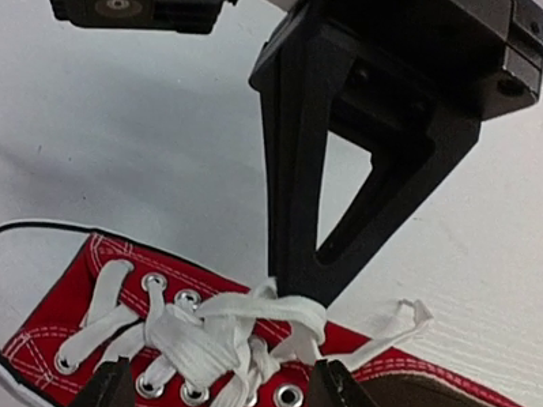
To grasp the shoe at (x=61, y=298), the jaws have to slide left.
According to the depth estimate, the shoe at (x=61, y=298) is 7 inches from the camera.
